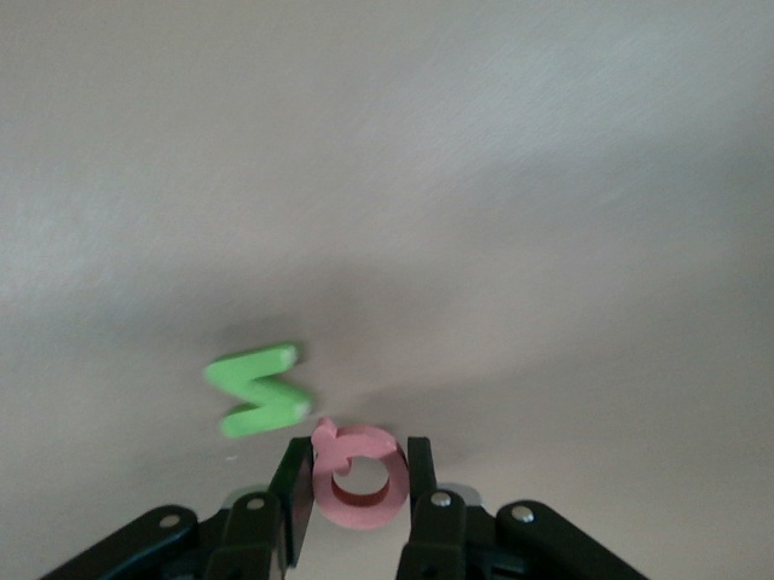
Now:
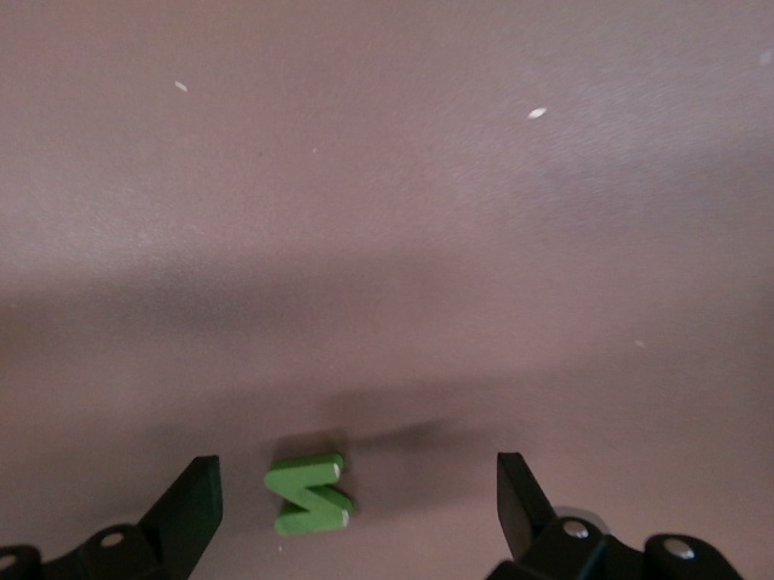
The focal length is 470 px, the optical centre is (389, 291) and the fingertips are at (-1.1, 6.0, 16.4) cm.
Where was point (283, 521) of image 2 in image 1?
[231, 421]
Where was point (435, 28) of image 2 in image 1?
out of view
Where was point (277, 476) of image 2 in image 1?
[220, 368]
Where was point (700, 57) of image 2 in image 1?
out of view
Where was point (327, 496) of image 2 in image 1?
[279, 388]
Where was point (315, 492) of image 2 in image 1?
[265, 385]
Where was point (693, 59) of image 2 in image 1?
out of view
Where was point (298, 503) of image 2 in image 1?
[246, 399]
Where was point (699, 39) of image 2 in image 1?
out of view
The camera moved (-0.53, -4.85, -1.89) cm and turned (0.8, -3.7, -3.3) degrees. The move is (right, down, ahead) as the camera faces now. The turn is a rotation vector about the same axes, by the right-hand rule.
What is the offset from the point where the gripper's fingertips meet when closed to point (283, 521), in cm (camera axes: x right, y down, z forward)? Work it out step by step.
Match in image 1: (231, 421)
Lens distortion: small
With the camera's turn undone = (231, 421) rotated by (-0.8, 3.7, 3.3) degrees = (256, 417)
Parallax in y = 417 − 521 = -104 px
Pixels from centre = 417 − 291 = 126 px
Depth = (focal length × move down − pixels from centre × move ahead) ÷ parallax = (470 × (-4.85) − 126 × (-1.89)) ÷ (-104) = (-2279.5 − (-238.14)) ÷ (-104) = -2041.36 ÷ (-104) = 19.6 cm
Right of the camera = (x − centre x) × depth ÷ focal length = (283 − 389) × 19.6 ÷ 470 = -4.4 cm
Down from the camera = (y − centre y) × depth ÷ focal length = (521 − 291) × 19.6 ÷ 470 = 9.6 cm
Offset = (right, down, depth) − fingertips = (-4.4, 9.6, 19.6) − (-1.1, 6.0, 16.4) = (-3.3, 3.6, 3.2) cm
If I closed now, would that point be between the fingertips? no
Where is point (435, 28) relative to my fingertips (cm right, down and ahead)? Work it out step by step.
Match in image 1: out of view, so can't triangulate
Depth by eye ≈ 17.1 cm
Right of the camera = (x − centre x) × depth ÷ focal length = (435 − 389) × 17.1 ÷ 470 = 1.7 cm
Down from the camera = (y − centre y) × depth ÷ focal length = (28 − 291) × 17.1 ÷ 470 = -9.6 cm
Offset = (right, down, depth) − fingertips = (1.7, -9.6, 17.1) − (-1.1, 6.0, 16.4) = (2.8, -15.6, 0.7) cm
If I closed now, would that point be between the fingertips? no
